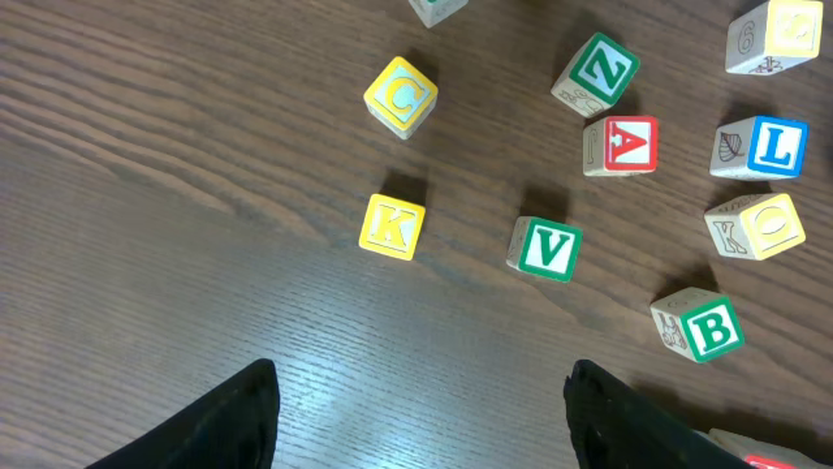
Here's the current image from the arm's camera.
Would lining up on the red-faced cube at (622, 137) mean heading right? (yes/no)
yes
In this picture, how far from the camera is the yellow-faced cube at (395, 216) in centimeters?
22.6 centimeters
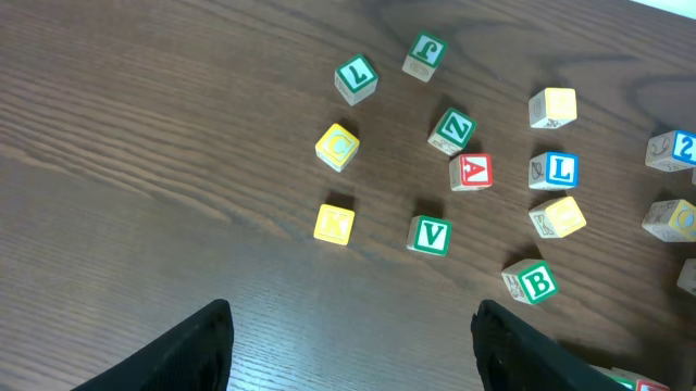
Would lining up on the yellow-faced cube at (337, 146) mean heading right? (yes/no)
no
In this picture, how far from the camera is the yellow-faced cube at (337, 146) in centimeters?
31.6 centimeters
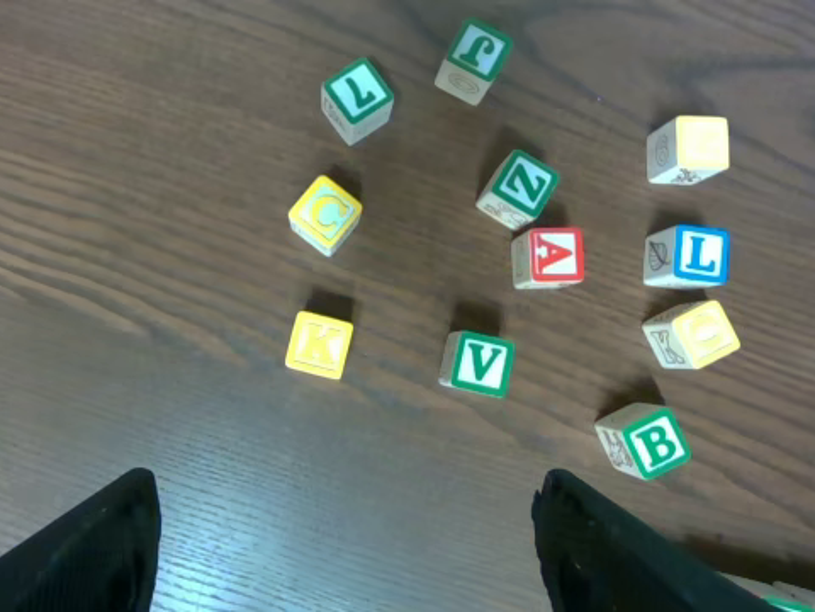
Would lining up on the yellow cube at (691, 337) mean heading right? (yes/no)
yes
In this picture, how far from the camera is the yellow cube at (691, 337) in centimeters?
29.7 centimeters
